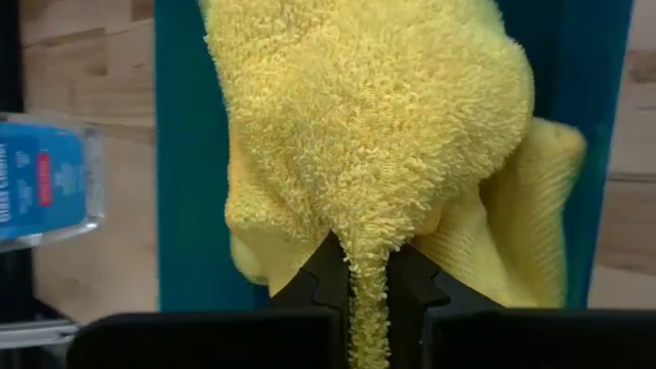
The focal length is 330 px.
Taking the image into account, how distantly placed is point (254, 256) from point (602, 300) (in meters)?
0.15

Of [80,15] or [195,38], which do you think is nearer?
[195,38]

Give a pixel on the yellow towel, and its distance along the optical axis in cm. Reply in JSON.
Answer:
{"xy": [363, 269], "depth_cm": 8.2}

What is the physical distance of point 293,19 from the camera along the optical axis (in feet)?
0.32

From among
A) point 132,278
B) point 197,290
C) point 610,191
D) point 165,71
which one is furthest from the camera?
point 132,278

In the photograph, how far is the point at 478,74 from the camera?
87 mm

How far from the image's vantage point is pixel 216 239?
208 millimetres

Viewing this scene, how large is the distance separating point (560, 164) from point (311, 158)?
0.07 m

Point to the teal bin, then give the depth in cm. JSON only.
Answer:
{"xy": [185, 205], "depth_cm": 18.7}

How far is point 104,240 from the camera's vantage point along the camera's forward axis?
0.34 m

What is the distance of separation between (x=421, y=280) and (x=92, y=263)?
0.41 meters

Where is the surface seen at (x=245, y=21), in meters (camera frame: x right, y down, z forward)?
(-0.027, -0.051, 0.101)

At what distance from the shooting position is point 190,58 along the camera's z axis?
0.583ft

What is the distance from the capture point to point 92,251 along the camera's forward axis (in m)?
0.36

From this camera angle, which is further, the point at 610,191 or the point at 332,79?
the point at 610,191

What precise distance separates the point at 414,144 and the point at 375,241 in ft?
0.09

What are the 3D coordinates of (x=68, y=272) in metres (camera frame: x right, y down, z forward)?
(-0.320, 0.104, 0.396)

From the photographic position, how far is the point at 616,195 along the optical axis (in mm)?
134

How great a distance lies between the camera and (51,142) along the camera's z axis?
0.29 m
